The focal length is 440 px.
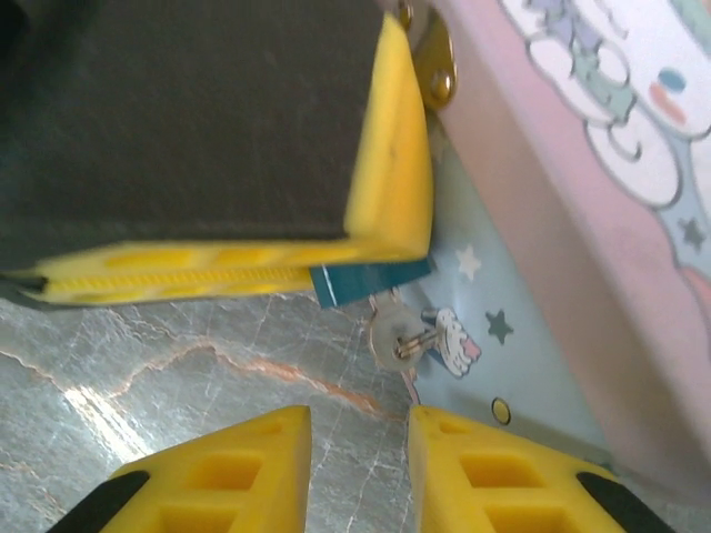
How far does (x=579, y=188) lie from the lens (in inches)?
2.37

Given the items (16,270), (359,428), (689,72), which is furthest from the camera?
(359,428)

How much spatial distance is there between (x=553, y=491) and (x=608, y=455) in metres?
0.013

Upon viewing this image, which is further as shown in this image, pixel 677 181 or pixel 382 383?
pixel 382 383

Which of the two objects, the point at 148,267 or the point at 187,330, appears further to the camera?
the point at 187,330

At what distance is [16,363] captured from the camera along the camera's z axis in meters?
0.171

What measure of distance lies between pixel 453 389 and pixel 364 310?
0.073m

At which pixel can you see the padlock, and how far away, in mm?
[391, 335], 105 mm

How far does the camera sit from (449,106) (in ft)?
0.232

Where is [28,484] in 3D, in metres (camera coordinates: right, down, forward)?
(-0.124, 0.083, 0.161)

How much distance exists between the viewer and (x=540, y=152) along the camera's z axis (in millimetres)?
61

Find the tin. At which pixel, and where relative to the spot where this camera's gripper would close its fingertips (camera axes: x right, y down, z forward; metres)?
[578, 255], offset (0.030, -0.036, -0.033)

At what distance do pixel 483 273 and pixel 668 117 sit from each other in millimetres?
37

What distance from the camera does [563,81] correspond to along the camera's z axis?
0.207 ft

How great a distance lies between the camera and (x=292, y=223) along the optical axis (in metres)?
0.047

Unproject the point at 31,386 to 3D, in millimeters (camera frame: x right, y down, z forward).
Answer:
(-129, 49, 169)

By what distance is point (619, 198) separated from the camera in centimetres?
6.0

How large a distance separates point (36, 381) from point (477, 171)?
187 millimetres

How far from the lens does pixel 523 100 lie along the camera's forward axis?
0.200ft
